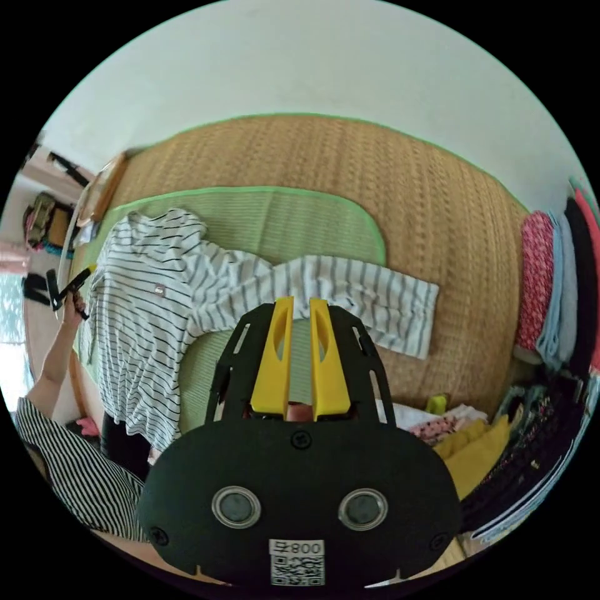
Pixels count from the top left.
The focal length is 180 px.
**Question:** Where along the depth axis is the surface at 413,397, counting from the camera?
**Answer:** 31.0 cm

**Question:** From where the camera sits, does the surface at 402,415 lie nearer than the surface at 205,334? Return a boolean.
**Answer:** True

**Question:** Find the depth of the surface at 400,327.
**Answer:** 31.1 cm

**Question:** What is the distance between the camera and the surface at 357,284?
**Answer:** 32.6 cm

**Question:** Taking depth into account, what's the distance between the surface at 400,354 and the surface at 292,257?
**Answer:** 29.9 cm

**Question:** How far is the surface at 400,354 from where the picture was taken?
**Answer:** 31.7 cm

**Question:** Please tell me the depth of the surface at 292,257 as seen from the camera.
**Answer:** 35.3 cm

